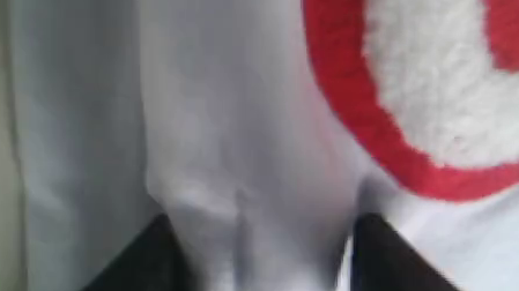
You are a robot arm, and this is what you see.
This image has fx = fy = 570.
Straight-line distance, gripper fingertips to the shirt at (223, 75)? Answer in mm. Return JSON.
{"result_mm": 40}

